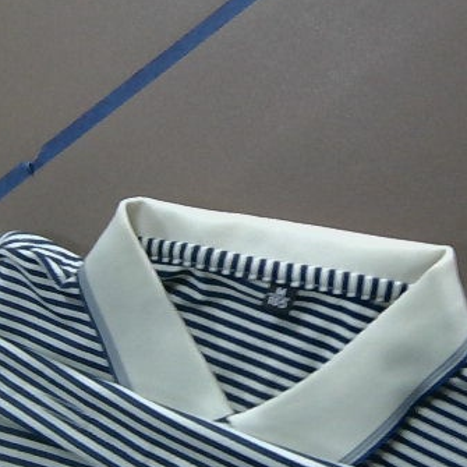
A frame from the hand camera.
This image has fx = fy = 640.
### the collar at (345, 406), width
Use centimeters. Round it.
10

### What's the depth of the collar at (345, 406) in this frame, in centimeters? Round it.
28

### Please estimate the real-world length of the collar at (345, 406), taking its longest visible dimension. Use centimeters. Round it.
18

